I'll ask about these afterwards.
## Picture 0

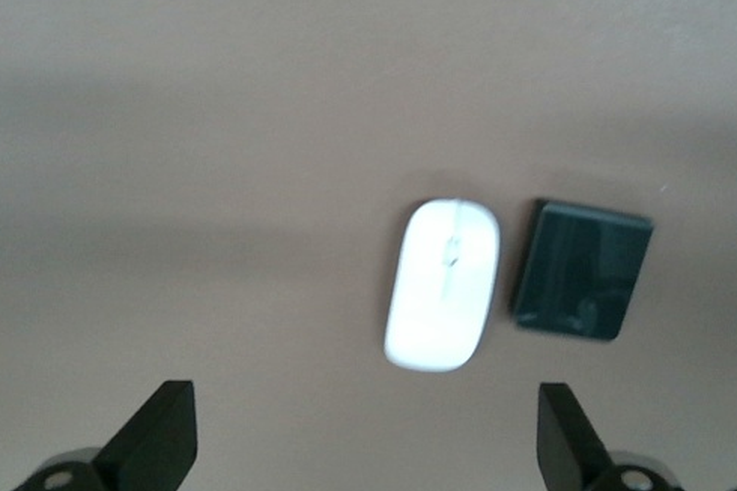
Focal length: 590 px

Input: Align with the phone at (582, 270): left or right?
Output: right
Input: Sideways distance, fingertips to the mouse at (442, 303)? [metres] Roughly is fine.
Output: 0.03 to the right
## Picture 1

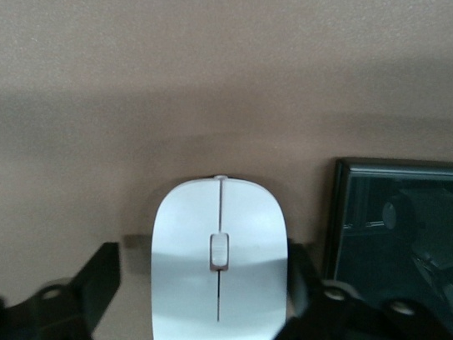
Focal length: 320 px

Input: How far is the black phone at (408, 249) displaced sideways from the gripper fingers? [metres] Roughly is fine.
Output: 0.09 to the right
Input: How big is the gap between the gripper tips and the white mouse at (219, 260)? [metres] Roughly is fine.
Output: 0.04
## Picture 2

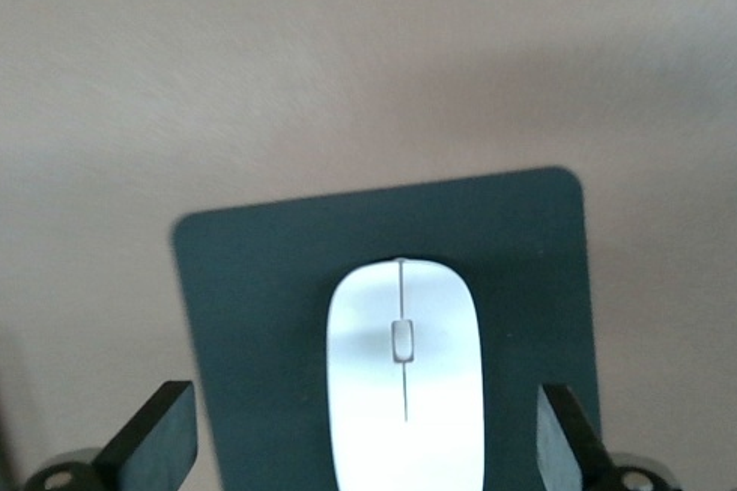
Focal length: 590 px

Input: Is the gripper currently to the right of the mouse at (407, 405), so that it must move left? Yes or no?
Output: No
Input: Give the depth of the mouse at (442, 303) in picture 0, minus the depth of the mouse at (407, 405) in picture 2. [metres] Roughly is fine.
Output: 0.13
